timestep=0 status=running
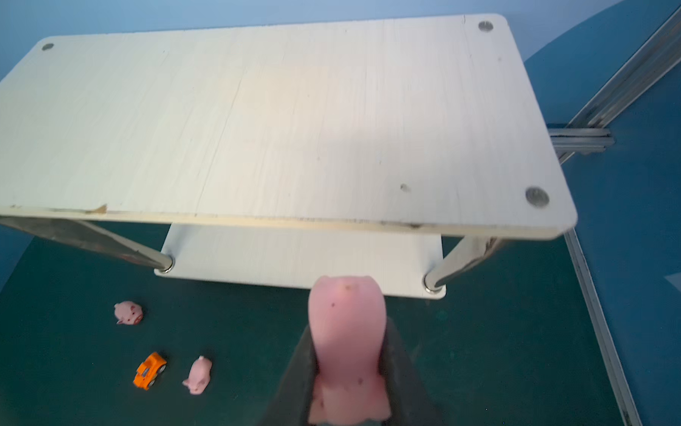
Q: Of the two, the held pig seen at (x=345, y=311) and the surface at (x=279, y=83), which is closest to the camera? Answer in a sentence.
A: The held pig seen at (x=345, y=311) is closer.
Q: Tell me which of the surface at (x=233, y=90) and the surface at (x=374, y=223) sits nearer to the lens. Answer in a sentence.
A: The surface at (x=374, y=223) is closest.
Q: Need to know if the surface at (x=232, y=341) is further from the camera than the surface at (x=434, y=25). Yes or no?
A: yes
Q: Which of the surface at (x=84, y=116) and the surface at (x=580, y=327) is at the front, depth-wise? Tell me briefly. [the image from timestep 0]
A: the surface at (x=84, y=116)
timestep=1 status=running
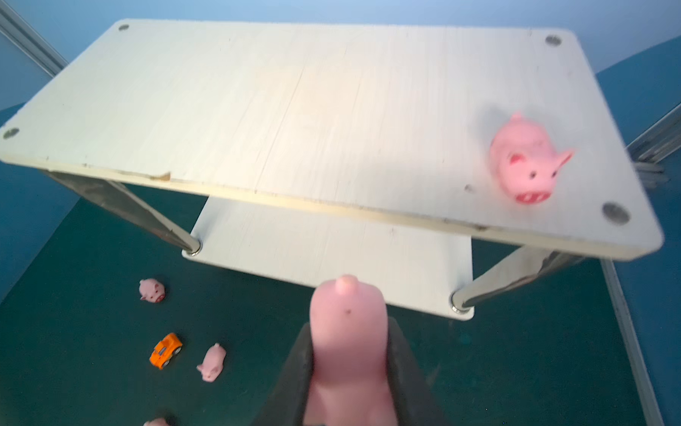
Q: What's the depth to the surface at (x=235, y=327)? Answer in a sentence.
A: I'd say 47.8cm.
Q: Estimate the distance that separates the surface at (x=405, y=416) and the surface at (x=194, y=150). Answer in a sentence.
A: It comes to 20.3cm.
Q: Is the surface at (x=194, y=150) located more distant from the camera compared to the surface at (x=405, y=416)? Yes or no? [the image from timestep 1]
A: yes
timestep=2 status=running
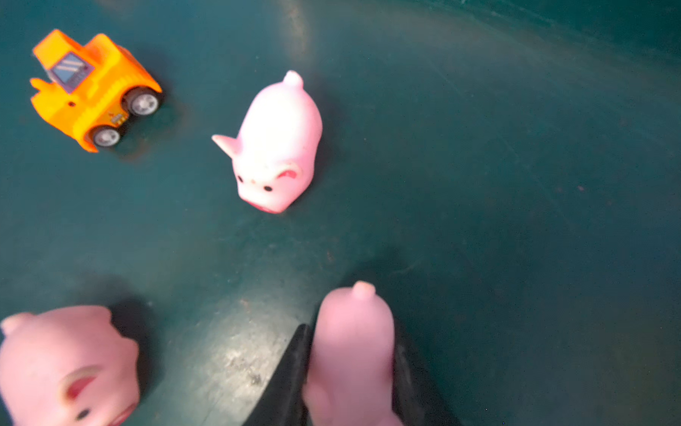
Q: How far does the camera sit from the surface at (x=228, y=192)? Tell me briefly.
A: About 11.7cm.
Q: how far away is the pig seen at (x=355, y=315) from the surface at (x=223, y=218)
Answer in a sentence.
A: It's about 7.1cm.
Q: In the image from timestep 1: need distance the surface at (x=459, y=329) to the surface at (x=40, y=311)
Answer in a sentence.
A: I get 79.6cm.
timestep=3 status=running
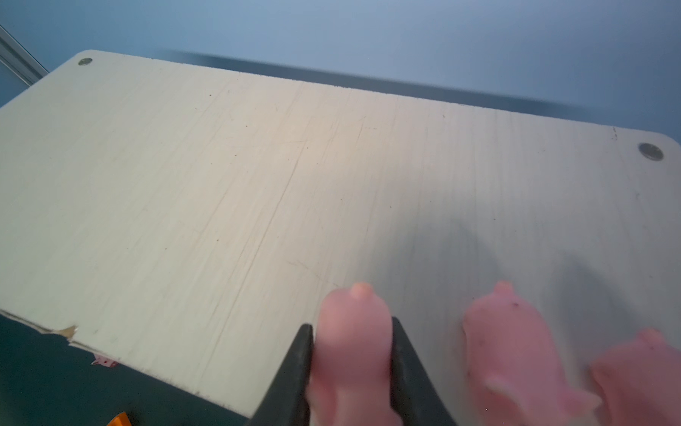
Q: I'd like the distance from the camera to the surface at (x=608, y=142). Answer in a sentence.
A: It's about 16.2cm away.
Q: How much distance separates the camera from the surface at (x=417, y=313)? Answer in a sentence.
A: I'd estimate 12.1cm.
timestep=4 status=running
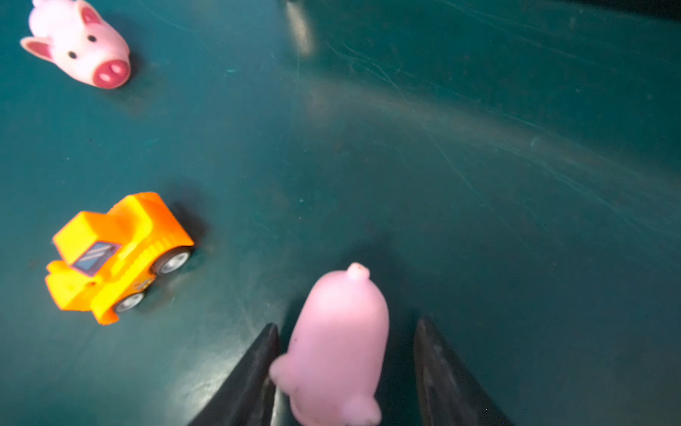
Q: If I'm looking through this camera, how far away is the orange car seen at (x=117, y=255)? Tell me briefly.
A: Somewhere near 9.4cm.
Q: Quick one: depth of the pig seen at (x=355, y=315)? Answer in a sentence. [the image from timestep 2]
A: The pig seen at (x=355, y=315) sits about 8.4cm away.
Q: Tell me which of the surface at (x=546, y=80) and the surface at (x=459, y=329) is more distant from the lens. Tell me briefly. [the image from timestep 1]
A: The surface at (x=459, y=329).
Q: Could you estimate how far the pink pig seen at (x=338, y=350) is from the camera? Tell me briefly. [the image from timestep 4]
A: Somewhere near 8.0cm.
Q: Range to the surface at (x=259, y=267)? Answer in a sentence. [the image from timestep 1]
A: It's 45.0cm away.
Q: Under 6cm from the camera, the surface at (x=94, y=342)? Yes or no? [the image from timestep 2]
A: no
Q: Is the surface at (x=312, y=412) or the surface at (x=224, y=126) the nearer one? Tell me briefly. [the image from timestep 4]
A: Closer: the surface at (x=312, y=412)
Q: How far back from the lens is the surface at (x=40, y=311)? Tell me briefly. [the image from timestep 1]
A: Close to 52.5cm.
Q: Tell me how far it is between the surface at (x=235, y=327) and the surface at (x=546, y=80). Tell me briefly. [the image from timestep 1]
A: Around 53.6cm.
